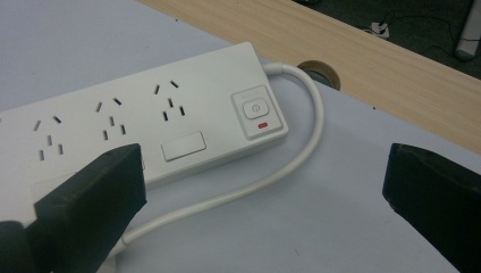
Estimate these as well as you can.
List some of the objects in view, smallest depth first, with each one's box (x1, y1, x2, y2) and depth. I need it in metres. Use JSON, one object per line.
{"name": "white power strip", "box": [0, 43, 288, 223], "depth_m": 0.181}
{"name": "white plug", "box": [371, 22, 389, 40], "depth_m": 1.017}

